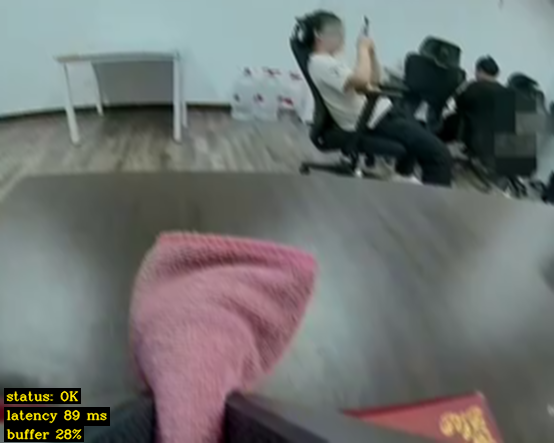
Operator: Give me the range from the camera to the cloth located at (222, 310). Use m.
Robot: 0.11 m
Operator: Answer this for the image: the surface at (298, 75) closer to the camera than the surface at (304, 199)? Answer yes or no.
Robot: no
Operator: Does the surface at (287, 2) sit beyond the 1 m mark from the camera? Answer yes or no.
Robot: yes
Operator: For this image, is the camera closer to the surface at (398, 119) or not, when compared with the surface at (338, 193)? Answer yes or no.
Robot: no
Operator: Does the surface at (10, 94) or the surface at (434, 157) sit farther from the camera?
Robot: the surface at (10, 94)
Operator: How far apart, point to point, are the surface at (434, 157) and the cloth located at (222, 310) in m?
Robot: 1.87 m
